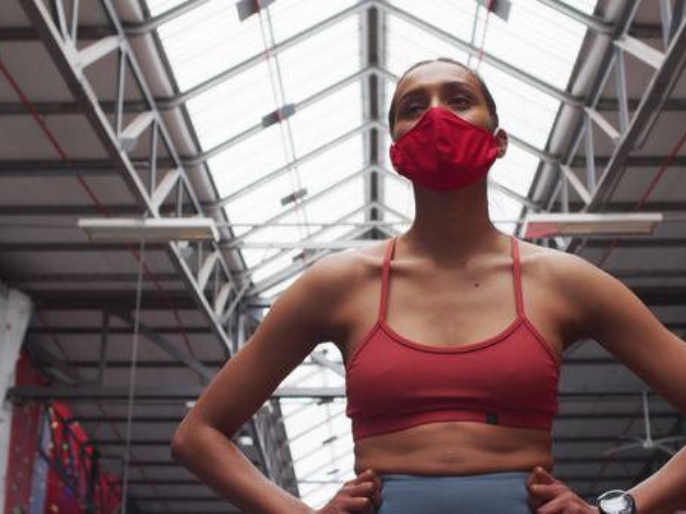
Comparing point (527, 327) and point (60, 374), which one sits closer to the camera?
point (527, 327)

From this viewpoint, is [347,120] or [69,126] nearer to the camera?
[69,126]

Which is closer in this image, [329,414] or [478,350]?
[478,350]

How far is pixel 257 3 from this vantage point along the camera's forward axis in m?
9.88

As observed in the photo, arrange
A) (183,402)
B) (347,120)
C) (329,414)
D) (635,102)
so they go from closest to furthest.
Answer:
1. (635,102)
2. (347,120)
3. (183,402)
4. (329,414)

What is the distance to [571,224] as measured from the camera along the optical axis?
8903 mm

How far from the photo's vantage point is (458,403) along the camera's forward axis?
1.38 metres

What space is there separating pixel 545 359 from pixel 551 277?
16 centimetres

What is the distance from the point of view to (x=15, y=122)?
33.7ft

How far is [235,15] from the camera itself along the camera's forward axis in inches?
388

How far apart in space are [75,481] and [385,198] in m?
7.34

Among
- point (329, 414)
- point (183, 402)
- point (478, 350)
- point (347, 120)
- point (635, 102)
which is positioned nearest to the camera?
point (478, 350)

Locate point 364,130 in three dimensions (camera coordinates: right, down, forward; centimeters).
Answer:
(25, -147, 1290)

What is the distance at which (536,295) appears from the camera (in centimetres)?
150

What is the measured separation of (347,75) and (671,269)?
5.06m

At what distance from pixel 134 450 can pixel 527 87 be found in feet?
39.6

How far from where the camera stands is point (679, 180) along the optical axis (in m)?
11.5

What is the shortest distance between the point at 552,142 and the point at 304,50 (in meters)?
2.79

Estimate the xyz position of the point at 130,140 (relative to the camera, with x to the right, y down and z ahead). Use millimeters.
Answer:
(-1778, -972, 9353)

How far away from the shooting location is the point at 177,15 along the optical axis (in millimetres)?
9546

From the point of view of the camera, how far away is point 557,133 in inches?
448

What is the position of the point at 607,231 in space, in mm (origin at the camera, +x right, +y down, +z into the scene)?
(2139, -203, 8933)

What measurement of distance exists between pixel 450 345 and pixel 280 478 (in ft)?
62.6
